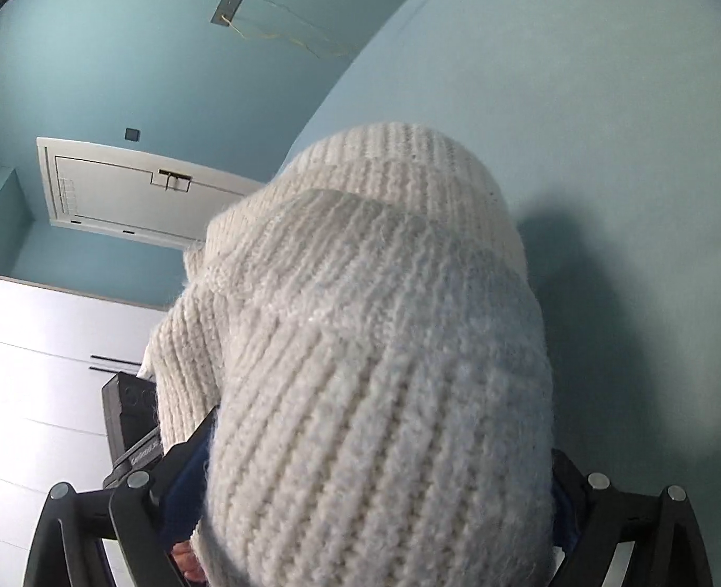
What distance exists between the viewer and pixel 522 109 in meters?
0.187

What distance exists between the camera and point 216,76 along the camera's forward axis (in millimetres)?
1238

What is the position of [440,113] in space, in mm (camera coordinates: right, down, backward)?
(72, -170, -264)

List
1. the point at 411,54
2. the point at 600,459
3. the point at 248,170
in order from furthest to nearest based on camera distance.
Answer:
the point at 248,170, the point at 411,54, the point at 600,459

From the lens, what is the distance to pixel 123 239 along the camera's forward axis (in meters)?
2.074

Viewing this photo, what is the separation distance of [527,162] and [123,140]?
6.987 feet

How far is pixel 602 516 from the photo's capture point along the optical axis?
0.048m

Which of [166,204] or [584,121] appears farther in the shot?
[166,204]

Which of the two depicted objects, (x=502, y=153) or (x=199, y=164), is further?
(x=199, y=164)

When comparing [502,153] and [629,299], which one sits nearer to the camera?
[629,299]

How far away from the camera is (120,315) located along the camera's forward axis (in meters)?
1.242

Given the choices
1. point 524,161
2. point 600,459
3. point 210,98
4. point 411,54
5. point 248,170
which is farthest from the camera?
point 248,170

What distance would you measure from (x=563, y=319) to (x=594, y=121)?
0.414 ft

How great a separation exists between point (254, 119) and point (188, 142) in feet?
1.411

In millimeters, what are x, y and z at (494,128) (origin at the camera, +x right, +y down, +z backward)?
(99, -127, -207)

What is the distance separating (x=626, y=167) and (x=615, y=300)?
0.249 ft

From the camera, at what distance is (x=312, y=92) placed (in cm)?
141.4

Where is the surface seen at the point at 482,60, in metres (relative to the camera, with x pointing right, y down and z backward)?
(0.108, -0.218, -0.225)

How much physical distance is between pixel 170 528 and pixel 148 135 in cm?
206.8

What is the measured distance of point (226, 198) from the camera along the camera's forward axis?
1.977 m

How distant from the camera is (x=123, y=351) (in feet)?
3.892

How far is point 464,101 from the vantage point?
0.239 metres

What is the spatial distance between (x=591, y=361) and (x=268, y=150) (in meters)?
1.925
